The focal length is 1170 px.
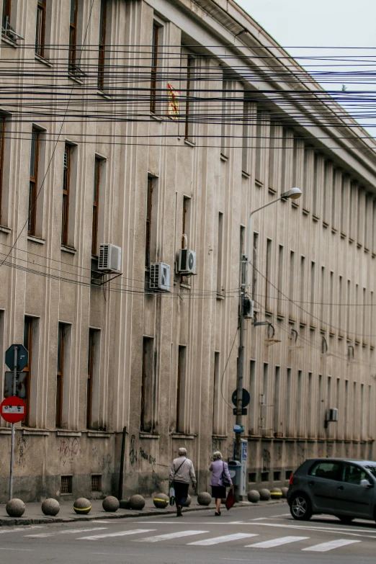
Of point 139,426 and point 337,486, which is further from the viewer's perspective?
point 139,426

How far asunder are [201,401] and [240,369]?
2826 millimetres

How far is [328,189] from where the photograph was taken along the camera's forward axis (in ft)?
168

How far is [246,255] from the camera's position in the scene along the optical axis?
35625mm

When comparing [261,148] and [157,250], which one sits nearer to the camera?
[157,250]

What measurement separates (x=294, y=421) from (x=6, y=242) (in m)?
23.8

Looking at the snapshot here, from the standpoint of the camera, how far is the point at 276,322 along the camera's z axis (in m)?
44.4

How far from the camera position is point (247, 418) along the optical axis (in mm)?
41281

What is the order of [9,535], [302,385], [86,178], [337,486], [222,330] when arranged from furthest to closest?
[302,385], [222,330], [86,178], [337,486], [9,535]

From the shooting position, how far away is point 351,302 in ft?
180

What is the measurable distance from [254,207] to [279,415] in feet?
27.0

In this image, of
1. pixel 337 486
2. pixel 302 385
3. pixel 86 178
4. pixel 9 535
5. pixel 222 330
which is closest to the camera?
pixel 9 535

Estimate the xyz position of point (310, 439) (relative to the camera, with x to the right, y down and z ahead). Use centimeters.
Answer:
(506, 650, 4828)

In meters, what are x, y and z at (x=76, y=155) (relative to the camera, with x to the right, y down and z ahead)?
(-2.69, -3.04, 28.27)

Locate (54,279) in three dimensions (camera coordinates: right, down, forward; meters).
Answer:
(-3.08, -0.05, 27.00)

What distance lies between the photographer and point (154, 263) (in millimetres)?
31969

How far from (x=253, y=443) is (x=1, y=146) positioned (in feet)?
64.6

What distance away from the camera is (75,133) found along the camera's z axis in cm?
2819

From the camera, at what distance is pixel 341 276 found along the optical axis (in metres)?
53.2

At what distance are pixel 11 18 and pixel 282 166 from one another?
70.4ft

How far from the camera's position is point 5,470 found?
79.8 ft

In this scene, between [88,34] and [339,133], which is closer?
[88,34]

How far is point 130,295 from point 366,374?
2892 centimetres
